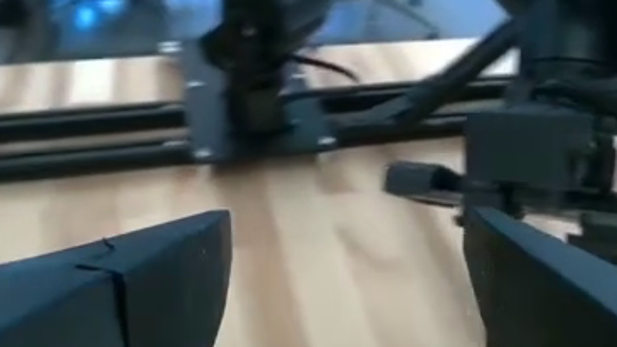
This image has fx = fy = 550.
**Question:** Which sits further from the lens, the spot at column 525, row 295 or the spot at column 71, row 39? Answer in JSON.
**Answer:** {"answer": "spot at column 71, row 39"}

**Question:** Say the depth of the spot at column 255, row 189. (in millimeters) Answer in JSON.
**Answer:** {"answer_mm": 466}

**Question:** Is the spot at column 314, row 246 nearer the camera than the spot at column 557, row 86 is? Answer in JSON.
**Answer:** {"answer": false}

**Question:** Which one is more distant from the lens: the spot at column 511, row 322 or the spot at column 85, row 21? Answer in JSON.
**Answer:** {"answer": "spot at column 85, row 21"}

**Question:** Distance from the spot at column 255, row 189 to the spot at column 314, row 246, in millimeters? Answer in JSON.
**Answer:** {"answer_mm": 77}

